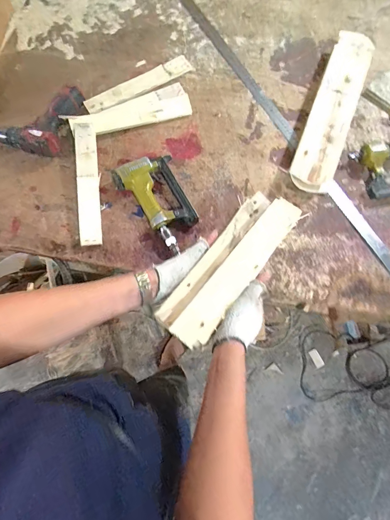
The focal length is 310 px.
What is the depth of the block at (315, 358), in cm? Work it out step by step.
Edge pixels: (311, 349), (321, 367)
Actual size ≈ 8.8 cm
Apparent size = sqrt((321 - 311)^2 + (367 - 349)^2) = 21 px
Depth = focal length * actual size / apparent size = 310 * 8.8 / 21 = 129.9 cm
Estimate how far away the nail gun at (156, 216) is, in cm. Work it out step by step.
Edge pixels: (112, 171), (179, 252)
Actual size ≈ 23.2 cm
Apparent size = sqrt((179 - 112)^2 + (252 - 171)^2) = 105 px
Depth = focal length * actual size / apparent size = 310 * 23.2 / 105 = 68.5 cm
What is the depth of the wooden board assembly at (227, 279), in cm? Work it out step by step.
Edge pixels: (285, 199), (173, 335)
Actual size ≈ 28.9 cm
Apparent size = sqrt((285 - 173)^2 + (335 - 199)^2) = 176 px
Depth = focal length * actual size / apparent size = 310 * 28.9 / 176 = 50.9 cm
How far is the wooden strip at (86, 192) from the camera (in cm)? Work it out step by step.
Edge pixels: (84, 123), (91, 246)
Actual size ≈ 27.5 cm
Apparent size = sqrt((91 - 84)^2 + (246 - 123)^2) = 123 px
Depth = focal length * actual size / apparent size = 310 * 27.5 / 123 = 69.3 cm
